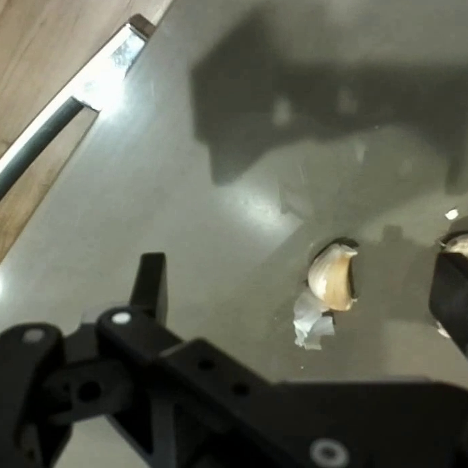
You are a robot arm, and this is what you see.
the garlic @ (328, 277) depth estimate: 21.2 cm.
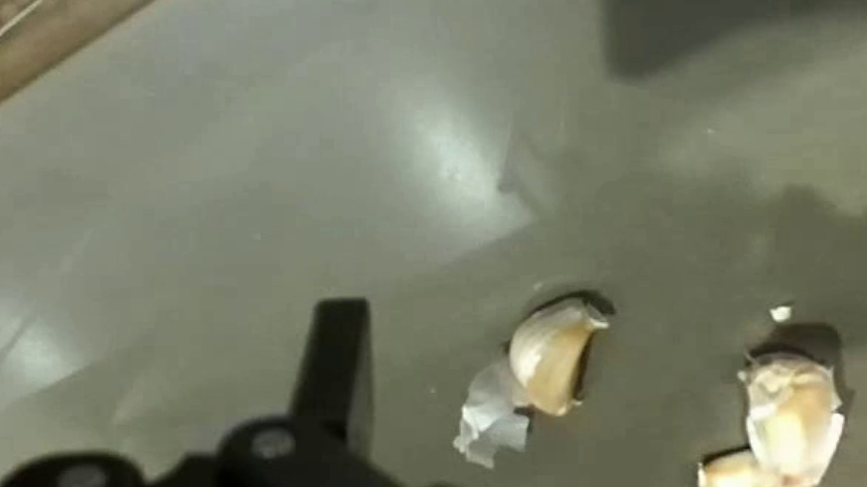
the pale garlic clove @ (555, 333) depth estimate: 25.9 cm.
